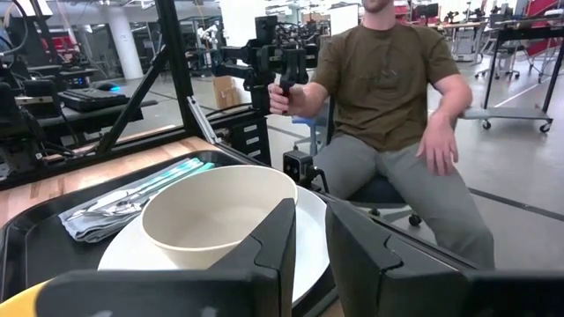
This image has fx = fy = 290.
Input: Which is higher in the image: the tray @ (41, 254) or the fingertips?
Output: The fingertips are higher in the image.
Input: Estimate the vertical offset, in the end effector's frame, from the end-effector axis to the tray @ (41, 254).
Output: In the gripper's own frame, the vertical correction needed to align with the tray @ (41, 254) is 17.4 cm down.
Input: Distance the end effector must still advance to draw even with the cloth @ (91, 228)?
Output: 23.2 cm more.
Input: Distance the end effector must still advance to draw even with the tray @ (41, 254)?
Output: 19.3 cm more.
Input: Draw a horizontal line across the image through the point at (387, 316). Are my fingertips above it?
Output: Yes.
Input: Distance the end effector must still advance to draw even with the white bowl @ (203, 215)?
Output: 23.9 cm more.
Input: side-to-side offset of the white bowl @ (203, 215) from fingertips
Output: Estimate: 12.1 cm to the left.
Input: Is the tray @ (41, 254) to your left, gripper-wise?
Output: yes
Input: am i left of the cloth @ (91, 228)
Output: no
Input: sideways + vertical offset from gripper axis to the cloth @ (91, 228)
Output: Go 27.4 cm to the left and 16.2 cm down.
